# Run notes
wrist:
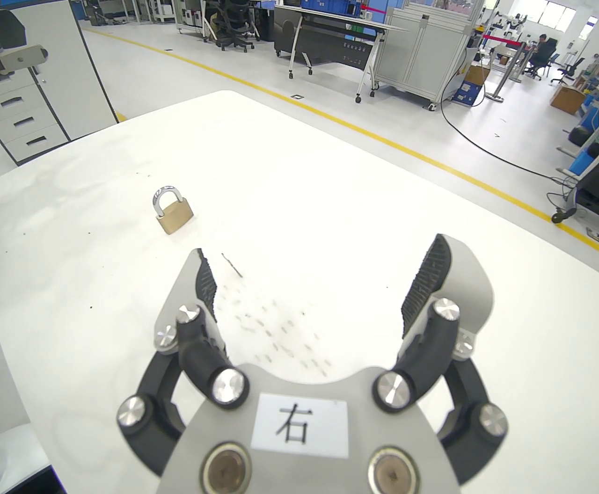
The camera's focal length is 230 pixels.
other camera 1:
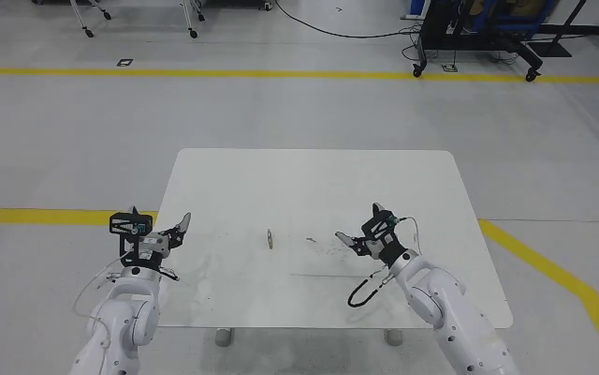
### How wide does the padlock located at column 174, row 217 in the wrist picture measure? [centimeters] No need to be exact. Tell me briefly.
The padlock located at column 174, row 217 in the wrist picture: about 4 centimeters.

